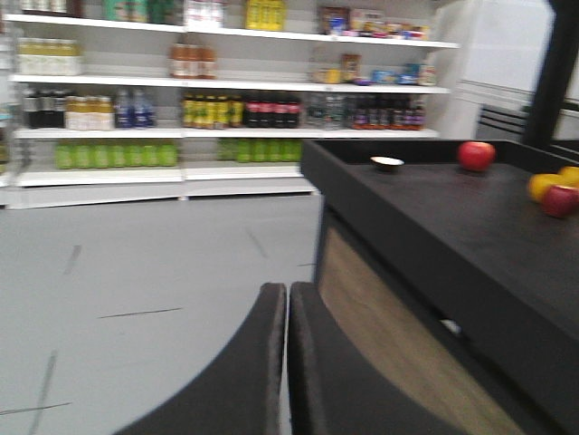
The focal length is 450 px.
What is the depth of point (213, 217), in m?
2.646
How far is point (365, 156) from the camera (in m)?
1.322
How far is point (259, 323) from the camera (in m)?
0.093
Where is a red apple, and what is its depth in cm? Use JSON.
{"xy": [475, 156], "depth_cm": 129.6}
